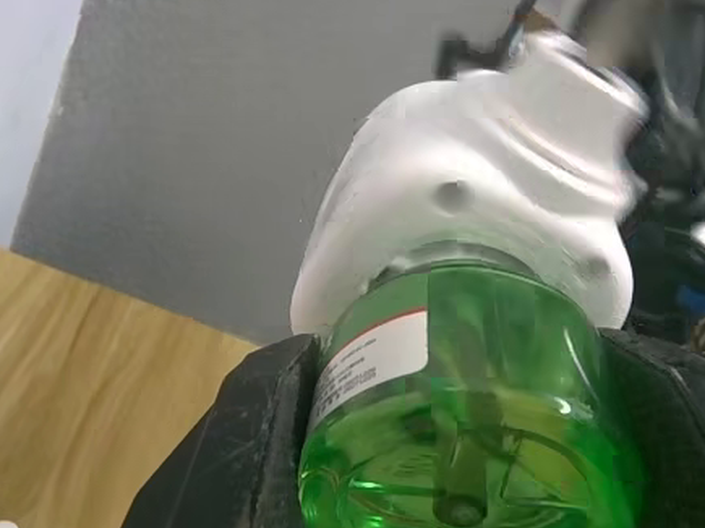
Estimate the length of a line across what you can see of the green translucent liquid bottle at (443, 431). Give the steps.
Real size ≈ 3.7 cm
Edges: (308, 431), (623, 431)
Size in pixels = 623 - 308 = 315 px
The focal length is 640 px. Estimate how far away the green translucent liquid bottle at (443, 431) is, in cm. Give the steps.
Distance from the camera = focal length * real size / size in pixels = 640 * 3.7 / 315 = 7.5 cm
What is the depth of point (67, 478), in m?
0.34
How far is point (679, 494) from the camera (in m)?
0.07
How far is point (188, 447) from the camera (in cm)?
6.7
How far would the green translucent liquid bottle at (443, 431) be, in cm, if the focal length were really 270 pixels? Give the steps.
Distance from the camera = focal length * real size / size in pixels = 270 * 3.7 / 315 = 3.2 cm
